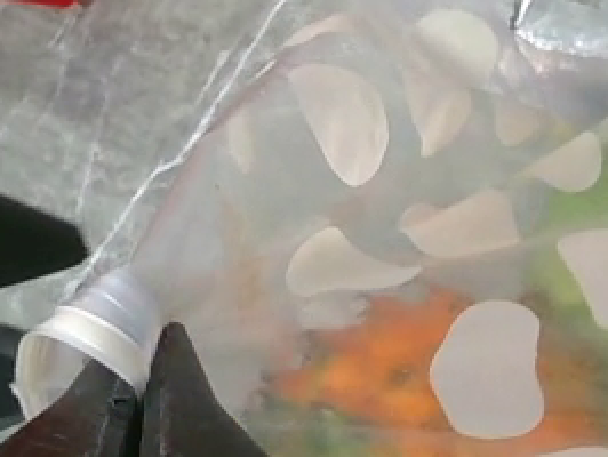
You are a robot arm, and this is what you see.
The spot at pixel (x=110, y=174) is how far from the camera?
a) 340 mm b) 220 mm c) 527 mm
c) 527 mm
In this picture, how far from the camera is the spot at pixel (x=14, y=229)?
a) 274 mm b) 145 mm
a) 274 mm
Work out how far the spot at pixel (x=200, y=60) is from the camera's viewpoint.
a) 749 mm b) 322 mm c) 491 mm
c) 491 mm
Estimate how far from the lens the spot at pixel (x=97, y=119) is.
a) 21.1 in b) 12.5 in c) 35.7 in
a) 21.1 in
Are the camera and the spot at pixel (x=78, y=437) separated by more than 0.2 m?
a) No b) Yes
a) No
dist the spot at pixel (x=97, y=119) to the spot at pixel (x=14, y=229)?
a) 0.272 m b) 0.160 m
a) 0.272 m
